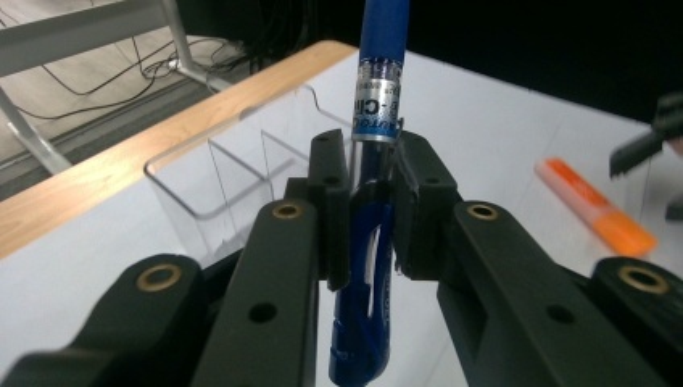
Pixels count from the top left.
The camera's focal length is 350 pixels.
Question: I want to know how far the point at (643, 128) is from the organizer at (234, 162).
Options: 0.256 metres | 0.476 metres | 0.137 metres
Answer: 0.476 metres

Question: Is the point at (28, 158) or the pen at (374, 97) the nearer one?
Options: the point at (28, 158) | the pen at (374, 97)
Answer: the pen at (374, 97)

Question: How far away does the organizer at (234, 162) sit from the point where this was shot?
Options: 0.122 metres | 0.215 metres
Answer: 0.215 metres

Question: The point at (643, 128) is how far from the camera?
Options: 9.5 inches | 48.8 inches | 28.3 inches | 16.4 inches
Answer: 16.4 inches

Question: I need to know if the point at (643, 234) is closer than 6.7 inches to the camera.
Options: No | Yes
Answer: No

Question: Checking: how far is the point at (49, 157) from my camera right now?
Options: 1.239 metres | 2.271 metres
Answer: 1.239 metres

